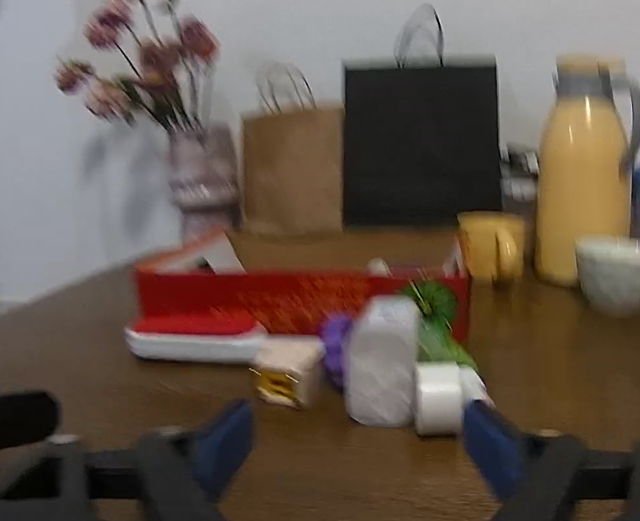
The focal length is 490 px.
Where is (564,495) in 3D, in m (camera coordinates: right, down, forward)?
(0.039, 0.038, 0.065)

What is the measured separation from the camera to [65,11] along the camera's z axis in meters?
1.00

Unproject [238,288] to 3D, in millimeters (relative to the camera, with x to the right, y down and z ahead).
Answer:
(-75, 25, 444)

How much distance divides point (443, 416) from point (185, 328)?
0.24 metres

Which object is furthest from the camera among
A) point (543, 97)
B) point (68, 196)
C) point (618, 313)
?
point (68, 196)

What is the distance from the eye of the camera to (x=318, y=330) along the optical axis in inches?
17.12

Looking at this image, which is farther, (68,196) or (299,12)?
(68,196)

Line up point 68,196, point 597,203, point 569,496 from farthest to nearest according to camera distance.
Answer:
point 68,196 > point 597,203 > point 569,496

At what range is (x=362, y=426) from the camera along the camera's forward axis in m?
0.30

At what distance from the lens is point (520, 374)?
1.171 ft

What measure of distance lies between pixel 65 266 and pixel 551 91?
1.18 metres

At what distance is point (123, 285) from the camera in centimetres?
71.1

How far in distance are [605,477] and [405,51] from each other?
85.2 centimetres

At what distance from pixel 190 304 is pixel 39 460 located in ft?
1.29

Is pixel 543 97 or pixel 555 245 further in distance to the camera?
pixel 543 97

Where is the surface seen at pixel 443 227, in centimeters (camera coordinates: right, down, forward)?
(19.4, -5.3, 75.0)

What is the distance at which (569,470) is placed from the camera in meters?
0.07

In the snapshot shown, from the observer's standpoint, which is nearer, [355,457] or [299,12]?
[355,457]

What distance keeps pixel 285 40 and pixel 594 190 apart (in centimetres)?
62.2

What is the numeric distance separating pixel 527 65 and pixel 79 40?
1003mm

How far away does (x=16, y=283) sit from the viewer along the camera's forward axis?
4.012ft

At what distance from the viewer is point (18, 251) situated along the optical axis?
119.4 cm

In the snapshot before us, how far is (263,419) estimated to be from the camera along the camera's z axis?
31.6 centimetres
